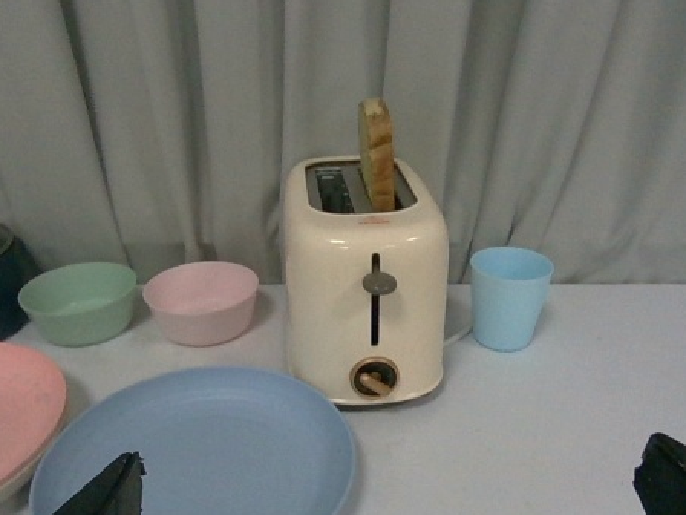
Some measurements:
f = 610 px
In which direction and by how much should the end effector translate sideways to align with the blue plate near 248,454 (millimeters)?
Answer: Left: 61mm
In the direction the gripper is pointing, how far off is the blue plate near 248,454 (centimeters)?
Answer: Approx. 28.0cm
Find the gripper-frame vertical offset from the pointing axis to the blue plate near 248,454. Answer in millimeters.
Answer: Down: 256mm
